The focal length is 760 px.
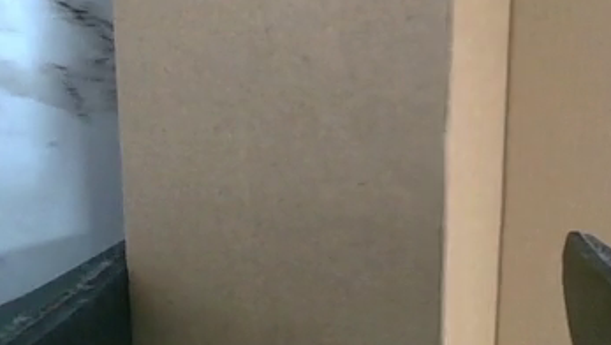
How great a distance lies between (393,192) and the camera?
0.10 metres

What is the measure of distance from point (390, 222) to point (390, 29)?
26 mm

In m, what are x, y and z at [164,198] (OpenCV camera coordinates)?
(-0.021, 0.004, 0.117)

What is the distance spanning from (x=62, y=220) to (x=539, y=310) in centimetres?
18.6

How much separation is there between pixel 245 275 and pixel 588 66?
0.17 metres

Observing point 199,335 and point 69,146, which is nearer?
point 199,335

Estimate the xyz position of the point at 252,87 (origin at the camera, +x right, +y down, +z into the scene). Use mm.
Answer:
(-7, -12, 106)

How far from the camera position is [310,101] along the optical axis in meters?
0.10

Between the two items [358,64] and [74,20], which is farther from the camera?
[74,20]

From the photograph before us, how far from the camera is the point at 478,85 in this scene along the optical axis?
252mm

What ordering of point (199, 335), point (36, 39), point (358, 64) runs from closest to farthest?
point (358, 64) < point (199, 335) < point (36, 39)

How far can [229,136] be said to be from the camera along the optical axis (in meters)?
0.11

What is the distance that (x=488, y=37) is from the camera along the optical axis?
0.828ft

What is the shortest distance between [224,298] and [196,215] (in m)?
0.01

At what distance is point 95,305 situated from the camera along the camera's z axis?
0.12 metres

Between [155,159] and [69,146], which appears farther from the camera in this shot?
[69,146]

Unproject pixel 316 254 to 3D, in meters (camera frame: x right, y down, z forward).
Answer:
(0.002, 0.011, 0.108)

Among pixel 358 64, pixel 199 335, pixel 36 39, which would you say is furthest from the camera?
pixel 36 39

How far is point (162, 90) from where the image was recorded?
112mm

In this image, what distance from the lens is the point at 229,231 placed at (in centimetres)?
11.3

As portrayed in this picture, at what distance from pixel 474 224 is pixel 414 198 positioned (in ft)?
0.56

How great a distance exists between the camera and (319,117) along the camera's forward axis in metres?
0.10
